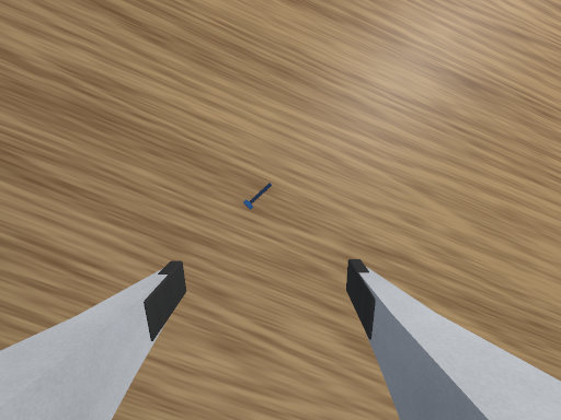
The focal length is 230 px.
Relative to the gripper's fingertips, the bolt is positioned 0.8cm left, 3.8cm up and 3.9cm forward.
In the wrist camera image, the vertical offset of pixel (519, 212) from the gripper's pointing line is 1.8cm up.
Along the gripper's pointing direction, pixel (519, 212) lies ahead of the fingertips by 6.7cm.
Going by the hand-eye camera, the hand must shift toward pixel (312, 69) up.
The side of the gripper that pixel (248, 68) is on is the left.
